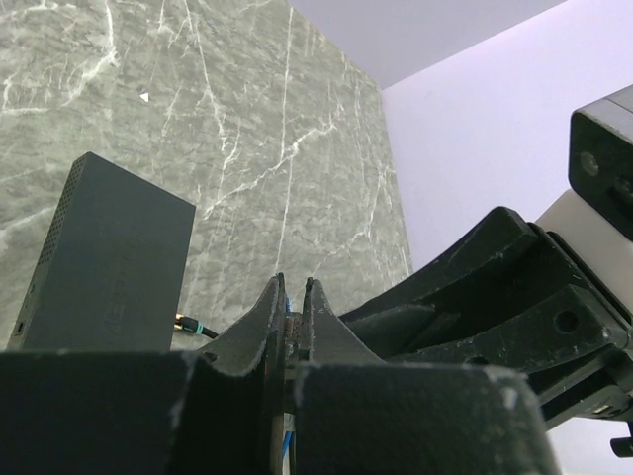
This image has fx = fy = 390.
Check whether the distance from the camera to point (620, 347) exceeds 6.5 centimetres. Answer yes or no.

Yes

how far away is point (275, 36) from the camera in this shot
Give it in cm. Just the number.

58.0

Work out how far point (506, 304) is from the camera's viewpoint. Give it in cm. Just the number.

16.2

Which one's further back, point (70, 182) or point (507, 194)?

point (507, 194)

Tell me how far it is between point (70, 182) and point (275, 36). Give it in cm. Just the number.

41.9

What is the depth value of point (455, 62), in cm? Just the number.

83.8

